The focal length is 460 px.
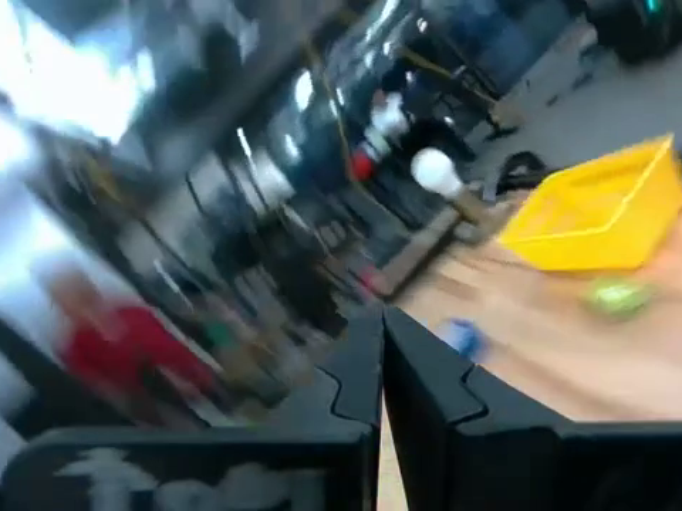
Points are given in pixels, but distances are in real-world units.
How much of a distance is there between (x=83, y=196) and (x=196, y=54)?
1.185 m

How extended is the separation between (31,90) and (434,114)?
3.154 meters

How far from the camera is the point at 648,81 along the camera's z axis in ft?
8.901

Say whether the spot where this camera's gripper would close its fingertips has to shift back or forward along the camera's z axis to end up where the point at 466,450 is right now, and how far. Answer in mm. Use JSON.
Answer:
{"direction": "back", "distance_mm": 55}

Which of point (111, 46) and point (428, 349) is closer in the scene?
point (428, 349)

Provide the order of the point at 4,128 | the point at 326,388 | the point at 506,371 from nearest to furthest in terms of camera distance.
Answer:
the point at 326,388 → the point at 506,371 → the point at 4,128

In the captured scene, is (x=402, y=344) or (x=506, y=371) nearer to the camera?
(x=402, y=344)

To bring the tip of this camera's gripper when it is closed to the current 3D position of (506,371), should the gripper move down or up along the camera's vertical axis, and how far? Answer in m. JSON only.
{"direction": "down", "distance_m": 0.089}

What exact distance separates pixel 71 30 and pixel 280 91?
1340 millimetres

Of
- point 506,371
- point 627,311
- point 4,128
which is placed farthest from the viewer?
point 4,128

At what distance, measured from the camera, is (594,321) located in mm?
384

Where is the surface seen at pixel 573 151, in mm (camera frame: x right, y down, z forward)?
(1456, -654, 2851)

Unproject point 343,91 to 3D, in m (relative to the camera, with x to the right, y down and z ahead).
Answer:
(0.020, -1.317, 3.692)

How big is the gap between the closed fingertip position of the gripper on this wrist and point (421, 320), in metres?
0.568

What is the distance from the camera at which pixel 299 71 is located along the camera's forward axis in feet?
11.367

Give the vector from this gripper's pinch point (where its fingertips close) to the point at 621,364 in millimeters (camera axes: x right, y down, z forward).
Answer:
(192, 61, 222)

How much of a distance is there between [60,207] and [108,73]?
0.852 metres

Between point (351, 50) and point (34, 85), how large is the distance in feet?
7.461

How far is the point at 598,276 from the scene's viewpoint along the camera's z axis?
422 mm

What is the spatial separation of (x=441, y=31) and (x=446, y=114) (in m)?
0.725

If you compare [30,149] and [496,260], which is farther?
[30,149]

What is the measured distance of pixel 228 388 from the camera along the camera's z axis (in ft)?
7.039

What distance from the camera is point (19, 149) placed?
8.039 feet

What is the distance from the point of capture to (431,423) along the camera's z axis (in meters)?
0.067

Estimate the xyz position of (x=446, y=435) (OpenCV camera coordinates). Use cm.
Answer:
(1.4, 2.4, 6.0)

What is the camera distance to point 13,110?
8.012ft

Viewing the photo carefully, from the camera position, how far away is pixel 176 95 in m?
2.915
